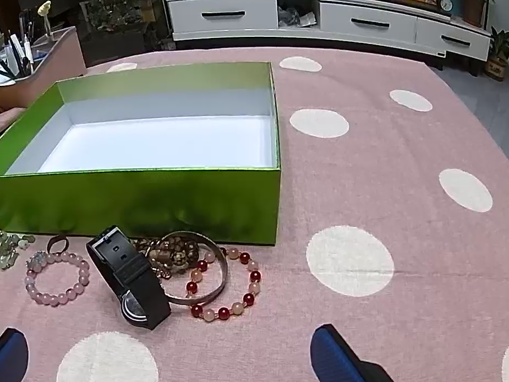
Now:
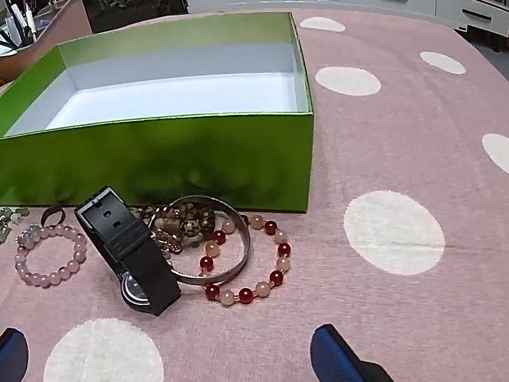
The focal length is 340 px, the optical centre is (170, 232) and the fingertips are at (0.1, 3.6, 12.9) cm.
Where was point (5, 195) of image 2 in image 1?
[11, 222]
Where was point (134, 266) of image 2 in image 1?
[137, 291]
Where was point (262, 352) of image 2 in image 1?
[238, 358]
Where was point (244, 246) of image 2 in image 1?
[222, 273]
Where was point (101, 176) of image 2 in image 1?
[100, 210]
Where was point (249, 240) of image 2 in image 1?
[227, 268]
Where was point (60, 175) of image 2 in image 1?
[62, 208]
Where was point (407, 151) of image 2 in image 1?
[367, 189]
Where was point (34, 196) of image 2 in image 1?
[37, 224]
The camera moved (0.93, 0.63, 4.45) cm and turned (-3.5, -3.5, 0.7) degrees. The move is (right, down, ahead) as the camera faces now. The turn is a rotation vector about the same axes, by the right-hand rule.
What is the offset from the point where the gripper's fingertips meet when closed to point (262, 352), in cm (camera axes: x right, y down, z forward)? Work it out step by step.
Same point in image 1: (238, 358)
Lens distortion: noticeable, but triangulation still works here
Corrected for the turn = (238, 358) rotated by (3.5, 3.5, -0.7) degrees = (260, 336)
Parallax in y = 336 - 352 = -16 px
Pixels from centre = 336 - 232 = 104 px
Depth = (focal length * move down - pixels from centre * move ahead) / parallax = (340 * 0.63 - 104 * 4.45) / (-16) = (214.2 - 462.8) / (-16) = -248.6 / (-16) = 15.5 cm
Right of the camera: about 4.5 cm
Down from the camera: about 5.9 cm
Offset = (right, down, depth) - fingertips = (4.5, 5.9, 15.5) - (0.1, 3.6, 12.9) = (4.4, 2.3, 2.6) cm
Between the fingers? no
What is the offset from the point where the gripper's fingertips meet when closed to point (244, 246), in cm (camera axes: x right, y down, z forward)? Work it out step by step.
Same point in image 1: (222, 273)
Lens distortion: small
Corrected for the turn = (222, 273) rotated by (3.5, 3.5, -0.7) degrees = (244, 252)
Parallax in y = 252 - 246 = 6 px, too small to triangulate
Depth by eye: about 20.5 cm
Right of the camera = (x - centre x) * depth / focal length = (244 - 170) * 20.5 / 340 = 4.5 cm
Down from the camera = (y - centre y) * depth / focal length = (246 - 232) * 20.5 / 340 = 0.8 cm
Offset = (right, down, depth) - fingertips = (4.5, 0.8, 20.5) - (0.1, 3.6, 12.9) = (4.4, -2.8, 7.6) cm
Between the fingers? no
